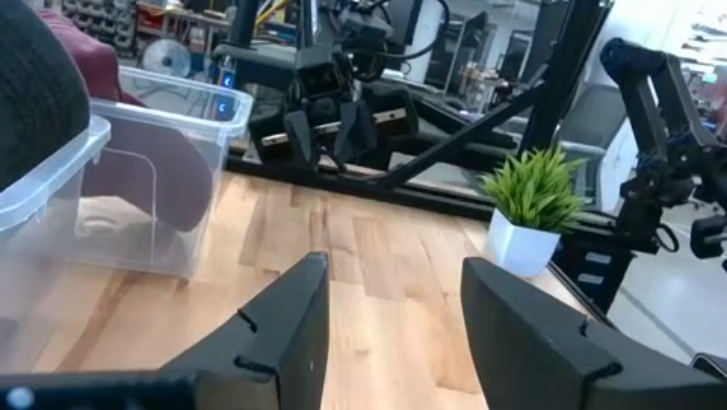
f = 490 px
In terms of distance to the camera, between the spot at column 112, row 345 and the spot at column 274, row 350 the larger belongs to the spot at column 112, row 345.
The distance between the lens and the spot at column 550, row 203 is forty-eight centimetres.
From the viewpoint, the spot at column 257, row 129 is farther than the spot at column 295, row 274 by approximately forty-eight centimetres.
The distance between the lens and the spot at column 201, row 348 is seven centimetres.
The estimated depth of the spot at column 516, row 171 from the camera is fifty centimetres.
The vector from the spot at column 295, row 274 to the spot at column 257, row 129 has a length of fifty centimetres.
From the spot at column 550, row 203 to the spot at column 201, row 348 it is forty-six centimetres.
